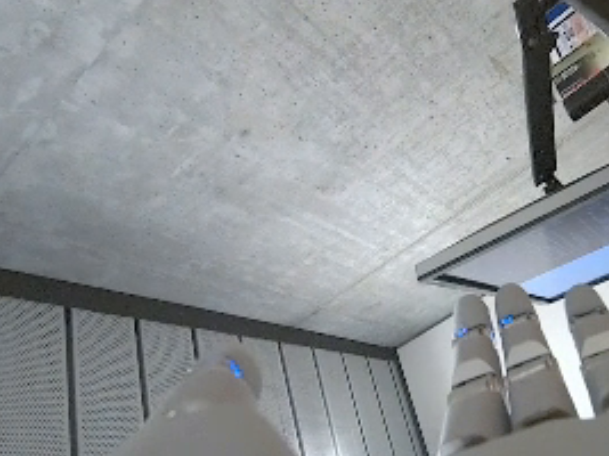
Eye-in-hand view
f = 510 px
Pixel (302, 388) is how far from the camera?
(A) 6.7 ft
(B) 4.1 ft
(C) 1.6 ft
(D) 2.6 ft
A

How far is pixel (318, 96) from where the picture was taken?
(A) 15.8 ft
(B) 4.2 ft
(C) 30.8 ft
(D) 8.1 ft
B

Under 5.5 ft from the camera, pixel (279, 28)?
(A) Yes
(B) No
A

